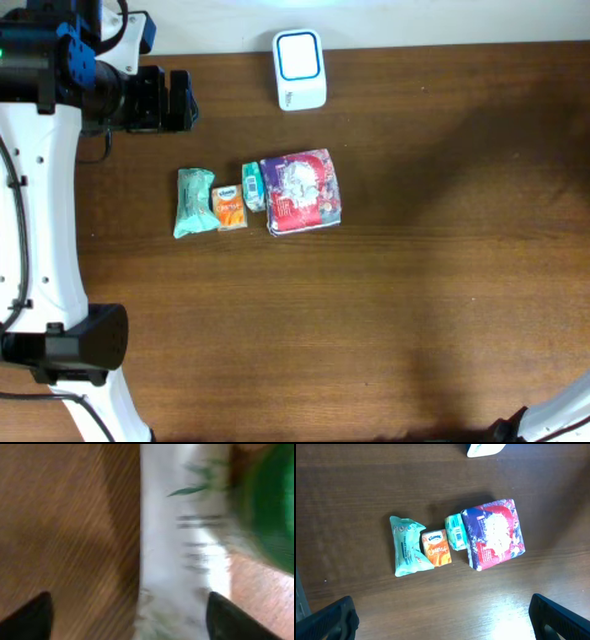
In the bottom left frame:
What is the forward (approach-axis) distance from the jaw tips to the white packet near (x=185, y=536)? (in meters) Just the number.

0.030

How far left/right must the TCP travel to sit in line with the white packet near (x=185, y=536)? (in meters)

right 0.030

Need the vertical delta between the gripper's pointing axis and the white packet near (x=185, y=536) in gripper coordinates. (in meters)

up 0.016

